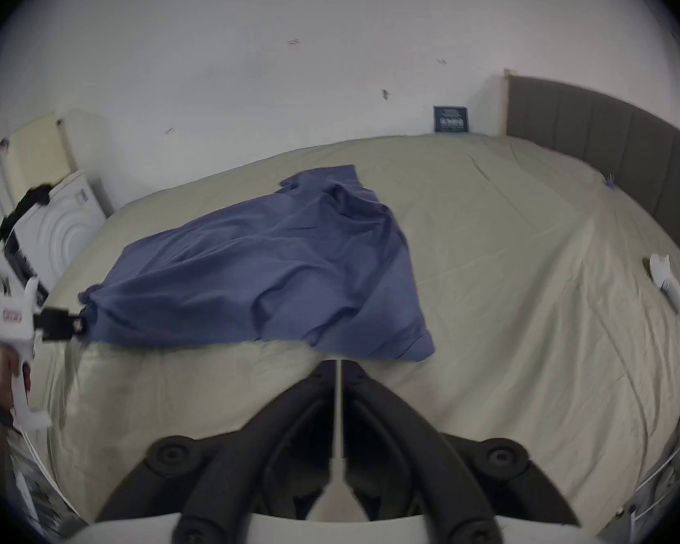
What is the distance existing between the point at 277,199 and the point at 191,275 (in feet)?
0.675

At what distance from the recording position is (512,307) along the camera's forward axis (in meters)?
0.201

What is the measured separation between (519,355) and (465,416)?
0.080 meters

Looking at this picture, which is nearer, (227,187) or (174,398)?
(174,398)

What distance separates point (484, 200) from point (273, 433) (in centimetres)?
44.3

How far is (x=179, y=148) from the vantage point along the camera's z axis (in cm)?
81.2

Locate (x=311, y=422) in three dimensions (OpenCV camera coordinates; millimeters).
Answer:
(-10, 53, 70)

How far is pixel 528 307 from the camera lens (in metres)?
0.195

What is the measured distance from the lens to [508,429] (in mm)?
122

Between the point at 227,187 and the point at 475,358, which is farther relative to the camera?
the point at 227,187

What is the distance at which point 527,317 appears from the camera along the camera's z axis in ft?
0.615

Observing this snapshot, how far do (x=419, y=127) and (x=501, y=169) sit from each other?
1.890 feet

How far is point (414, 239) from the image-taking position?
30.3cm

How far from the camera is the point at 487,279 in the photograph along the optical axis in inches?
9.19

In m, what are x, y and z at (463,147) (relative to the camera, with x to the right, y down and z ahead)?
(0.394, -0.393, 0.601)

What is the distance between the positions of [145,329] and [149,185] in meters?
1.136

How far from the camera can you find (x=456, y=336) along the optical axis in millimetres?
194

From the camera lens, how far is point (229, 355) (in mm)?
213

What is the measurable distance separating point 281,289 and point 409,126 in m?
0.985

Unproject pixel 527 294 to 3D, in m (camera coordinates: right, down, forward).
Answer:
(0.213, 0.028, 0.206)

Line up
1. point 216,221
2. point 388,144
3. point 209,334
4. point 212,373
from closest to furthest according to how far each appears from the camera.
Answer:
1. point 212,373
2. point 209,334
3. point 216,221
4. point 388,144

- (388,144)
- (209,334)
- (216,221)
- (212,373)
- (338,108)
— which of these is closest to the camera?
(212,373)

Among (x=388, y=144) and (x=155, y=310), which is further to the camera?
(x=388, y=144)
